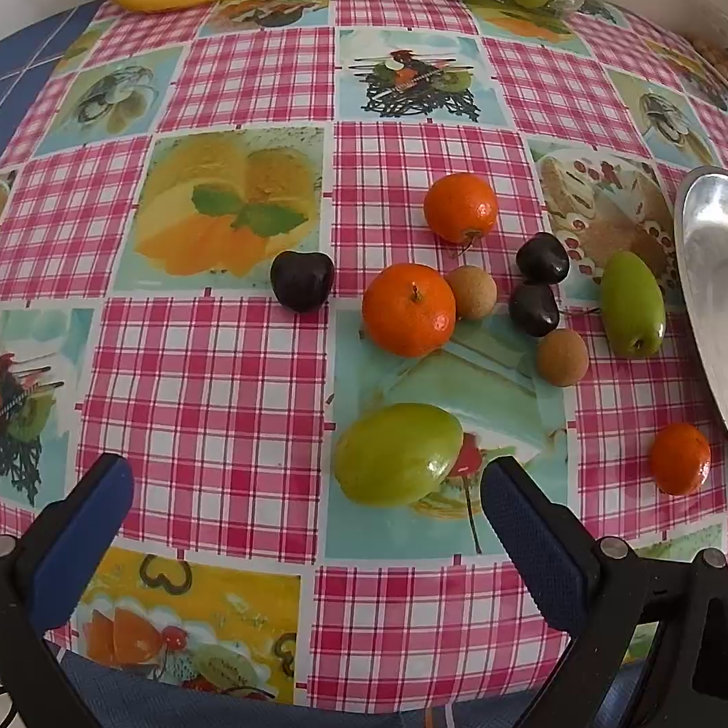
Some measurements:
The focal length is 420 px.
I'm about to grab the tangerine at (407, 307). How wide is it, in mm? Digits only. -> 39
